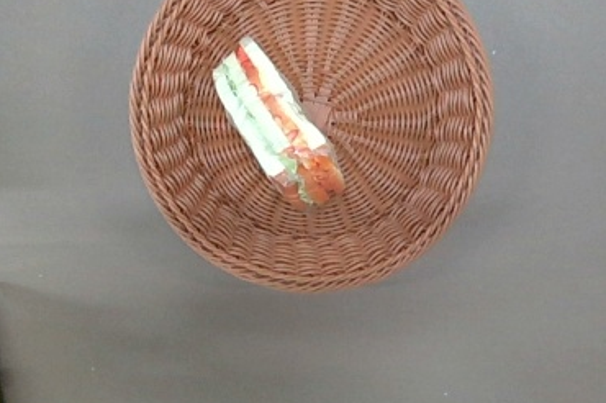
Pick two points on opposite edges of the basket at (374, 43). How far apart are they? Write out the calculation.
Actual size ≈ 29.3 cm
Edge pixels: (130, 108), (492, 108)
Size in pixels = 492 - 130 = 362 px
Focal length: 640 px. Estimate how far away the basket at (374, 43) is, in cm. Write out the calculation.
Distance from the camera = focal length * actual size / size in pixels = 640 * 29.3 / 362 = 51.8 cm
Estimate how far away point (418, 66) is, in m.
0.54
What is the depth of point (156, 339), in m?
0.62
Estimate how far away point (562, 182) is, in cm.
57.7
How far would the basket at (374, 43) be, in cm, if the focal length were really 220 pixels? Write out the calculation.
Distance from the camera = focal length * actual size / size in pixels = 220 * 29.3 / 362 = 17.8 cm
